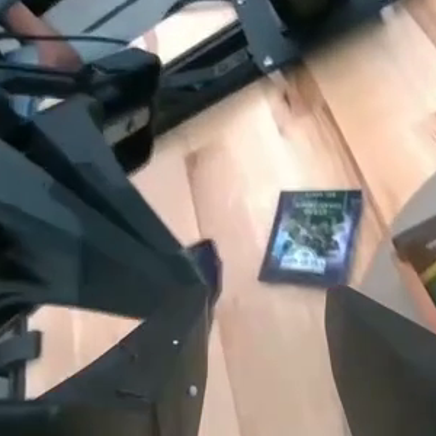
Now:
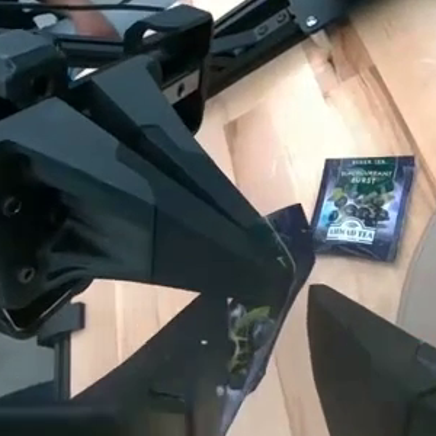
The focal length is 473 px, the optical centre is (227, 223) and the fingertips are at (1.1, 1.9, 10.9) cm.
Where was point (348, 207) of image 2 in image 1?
[301, 237]
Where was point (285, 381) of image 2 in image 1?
[238, 401]
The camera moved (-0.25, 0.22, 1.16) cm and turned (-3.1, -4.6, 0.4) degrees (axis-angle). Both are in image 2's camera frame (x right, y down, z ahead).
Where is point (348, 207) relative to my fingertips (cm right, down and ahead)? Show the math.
Same point in image 1: (301, 237)
Lens distortion: small
With the camera's turn undone = (301, 237) rotated by (3.1, 4.6, -0.4) degrees = (340, 211)
Disparity in x = 340 − 348 = -8 px, too small to triangulate
Depth by eye ≈ 32.3 cm
Right of the camera = (x − centre x) × depth / focal length = (348 − 227) × 32.3 / 473 = 8.3 cm
Down from the camera = (y − centre y) × depth / focal length = (207 − 223) × 32.3 / 473 = -1.1 cm
Offset = (right, down, depth) − fingertips = (8.3, -1.1, 32.3) − (1.1, 1.9, 10.9) = (7.2, -3.0, 21.4) cm
Between the fingers? no
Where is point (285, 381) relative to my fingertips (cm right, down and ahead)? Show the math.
Same point in image 1: (238, 401)
Lens distortion: small
With the camera's turn undone = (238, 401) rotated by (3.1, 4.6, -0.4) degrees = (277, 373)
Disparity in x = 277 − 285 = -8 px, too small to triangulate
Depth by eye ≈ 30.4 cm
Right of the camera = (x − centre x) × depth / focal length = (285 − 227) × 30.4 / 473 = 3.7 cm
Down from the camera = (y − centre y) × depth / focal length = (381 − 223) × 30.4 / 473 = 10.2 cm
Offset = (right, down, depth) − fingertips = (3.7, 10.2, 30.4) − (1.1, 1.9, 10.9) = (2.6, 8.3, 19.5) cm
Between the fingers? no
